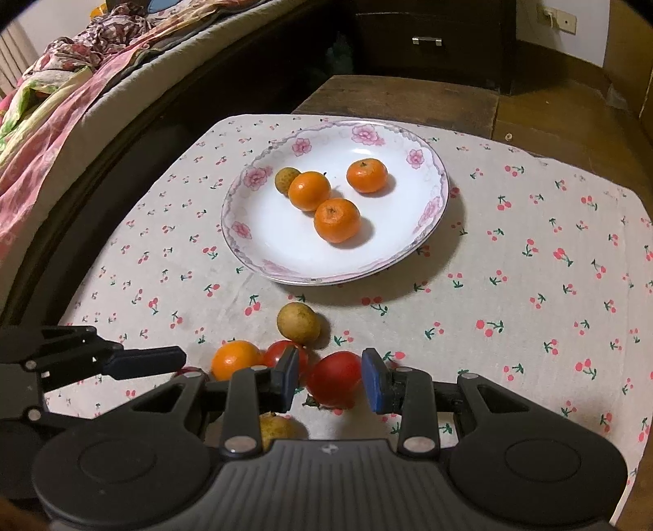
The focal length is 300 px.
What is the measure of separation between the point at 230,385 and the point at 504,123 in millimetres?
918

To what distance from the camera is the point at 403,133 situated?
0.819 ft

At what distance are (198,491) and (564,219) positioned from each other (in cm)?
29.4

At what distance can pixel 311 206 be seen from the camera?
246 millimetres

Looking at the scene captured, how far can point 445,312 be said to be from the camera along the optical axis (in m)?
0.197

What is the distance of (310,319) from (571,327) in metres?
0.187

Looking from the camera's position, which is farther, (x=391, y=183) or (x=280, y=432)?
(x=391, y=183)

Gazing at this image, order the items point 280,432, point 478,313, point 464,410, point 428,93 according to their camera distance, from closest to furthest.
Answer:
1. point 464,410
2. point 280,432
3. point 478,313
4. point 428,93

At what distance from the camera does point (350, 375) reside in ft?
0.564

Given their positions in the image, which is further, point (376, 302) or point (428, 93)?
point (428, 93)

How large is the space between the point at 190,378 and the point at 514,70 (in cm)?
109.3

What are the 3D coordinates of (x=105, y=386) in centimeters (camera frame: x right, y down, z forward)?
(-22.1, 10.1, 23.0)

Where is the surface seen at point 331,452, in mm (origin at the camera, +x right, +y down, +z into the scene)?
(1, 33, 54)

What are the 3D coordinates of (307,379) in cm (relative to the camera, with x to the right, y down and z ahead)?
(-1.3, 5.8, 18.0)

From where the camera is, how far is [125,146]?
0.347 m

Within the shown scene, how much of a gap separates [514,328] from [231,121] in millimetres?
458

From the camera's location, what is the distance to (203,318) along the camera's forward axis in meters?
0.241

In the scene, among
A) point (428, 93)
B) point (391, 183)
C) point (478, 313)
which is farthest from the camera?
point (428, 93)

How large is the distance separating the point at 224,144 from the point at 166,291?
0.227 meters

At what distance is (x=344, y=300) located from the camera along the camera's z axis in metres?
0.219

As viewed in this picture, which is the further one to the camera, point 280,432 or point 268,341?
point 268,341

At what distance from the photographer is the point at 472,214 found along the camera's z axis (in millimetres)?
229

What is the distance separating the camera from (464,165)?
0.252 metres
